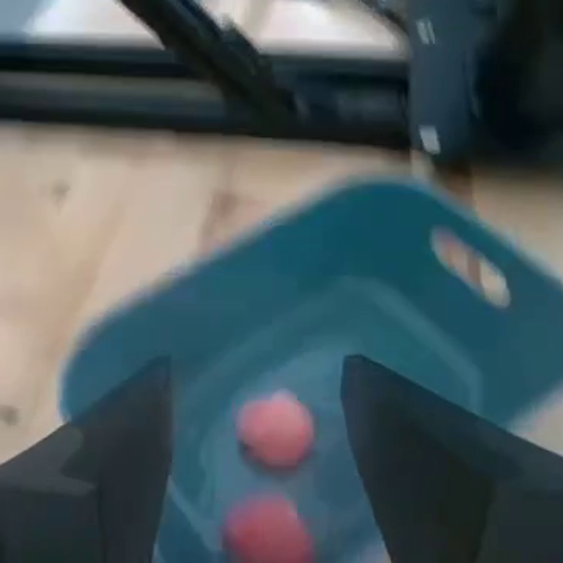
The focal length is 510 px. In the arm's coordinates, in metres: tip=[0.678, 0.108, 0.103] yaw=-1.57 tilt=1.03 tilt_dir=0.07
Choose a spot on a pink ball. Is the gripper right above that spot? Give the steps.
Pink ball: at (276, 430)
Spot straight below the gripper: (275, 492)
Gap right in the image ~ 0.001 m
Gap up in the image ~ 0.022 m
Image right, in the arm's axes = (cos(yaw), sin(yaw)) = (cos(-1.57), sin(-1.57)) = (0.001, -1.000)
Image up, in the arm's axes = (-sin(yaw), cos(yaw)) = (1.000, 0.001)
Move = gap right * image right + gap up * image up = 0.001 * (0.001, -1.000) + 0.022 * (1.000, 0.001) = (0.022, -0.001) m
New position = tip + move = (0.678, 0.108) + (0.022, -0.001) = (0.700, 0.107) m
Distance to move = sqrt(0.022**2 + (-0.001)**2) = 0.022 m
Lined up (within 0.02 m)? 0.022 >= 0.02, so no
